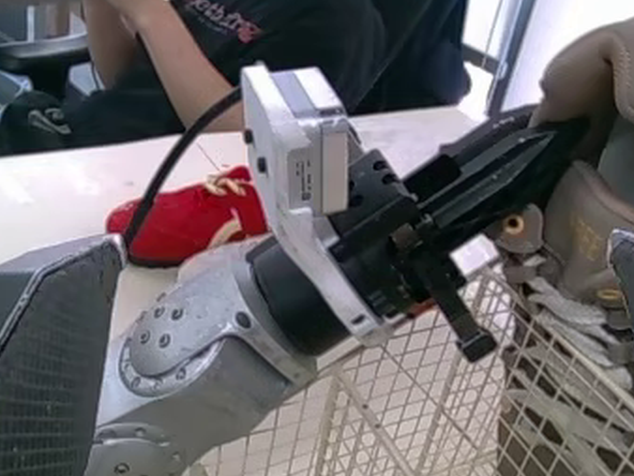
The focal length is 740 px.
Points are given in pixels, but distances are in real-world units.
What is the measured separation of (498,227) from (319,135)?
0.089 metres

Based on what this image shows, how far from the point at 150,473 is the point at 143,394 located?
34mm

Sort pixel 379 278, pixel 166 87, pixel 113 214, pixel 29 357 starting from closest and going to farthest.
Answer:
pixel 29 357, pixel 379 278, pixel 113 214, pixel 166 87

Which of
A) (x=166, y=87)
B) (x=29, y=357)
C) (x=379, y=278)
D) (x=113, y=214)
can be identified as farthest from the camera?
(x=166, y=87)

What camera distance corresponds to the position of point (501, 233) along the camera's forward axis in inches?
10.59

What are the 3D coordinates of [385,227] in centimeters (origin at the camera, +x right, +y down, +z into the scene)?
(2.2, -0.4, 24.0)

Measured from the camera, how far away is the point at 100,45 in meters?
1.136

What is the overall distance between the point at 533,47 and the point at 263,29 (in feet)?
1.427

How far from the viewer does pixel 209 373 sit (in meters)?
0.256

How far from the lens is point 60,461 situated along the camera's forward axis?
81mm

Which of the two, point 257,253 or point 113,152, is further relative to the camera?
point 113,152

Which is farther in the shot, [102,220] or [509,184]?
[102,220]

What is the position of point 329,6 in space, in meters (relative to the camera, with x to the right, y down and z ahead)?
(0.017, -0.323, 1.016)

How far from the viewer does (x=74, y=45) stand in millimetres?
1259

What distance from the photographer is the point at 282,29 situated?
1.007 m

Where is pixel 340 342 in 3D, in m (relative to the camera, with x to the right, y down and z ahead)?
(0.009, 0.038, 0.271)

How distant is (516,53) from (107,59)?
0.650 metres

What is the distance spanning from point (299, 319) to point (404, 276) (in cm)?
4.2

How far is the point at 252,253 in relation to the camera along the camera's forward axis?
27.8 centimetres

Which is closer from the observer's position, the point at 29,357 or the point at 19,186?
the point at 29,357

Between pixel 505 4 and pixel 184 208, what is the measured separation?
774mm

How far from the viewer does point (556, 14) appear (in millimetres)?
1104

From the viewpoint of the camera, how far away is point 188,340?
263mm
